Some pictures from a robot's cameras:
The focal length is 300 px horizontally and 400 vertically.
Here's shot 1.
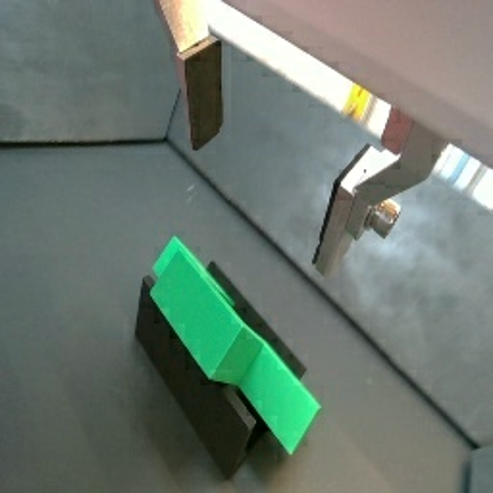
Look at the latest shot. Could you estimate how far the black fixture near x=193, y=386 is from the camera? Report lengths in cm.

about 21.8 cm

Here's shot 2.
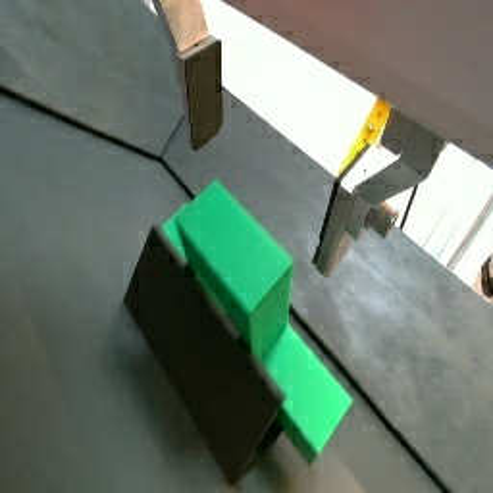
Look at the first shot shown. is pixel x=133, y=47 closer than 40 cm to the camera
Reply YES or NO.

NO

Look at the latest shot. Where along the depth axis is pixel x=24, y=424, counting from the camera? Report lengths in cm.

about 12.3 cm

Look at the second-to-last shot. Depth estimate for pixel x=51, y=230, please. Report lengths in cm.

about 31.0 cm

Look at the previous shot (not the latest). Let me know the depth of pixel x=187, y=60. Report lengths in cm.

about 13.2 cm

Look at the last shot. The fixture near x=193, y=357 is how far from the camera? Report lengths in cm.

about 18.0 cm

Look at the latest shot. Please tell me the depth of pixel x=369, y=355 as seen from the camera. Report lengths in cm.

about 36.3 cm

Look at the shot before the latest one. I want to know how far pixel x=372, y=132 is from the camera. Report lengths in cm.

about 45.2 cm

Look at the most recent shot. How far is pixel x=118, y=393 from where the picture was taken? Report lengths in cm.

about 16.1 cm

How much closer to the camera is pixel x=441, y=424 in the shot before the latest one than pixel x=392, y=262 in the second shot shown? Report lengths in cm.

9.9 cm

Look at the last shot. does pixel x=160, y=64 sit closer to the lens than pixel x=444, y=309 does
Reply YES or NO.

NO

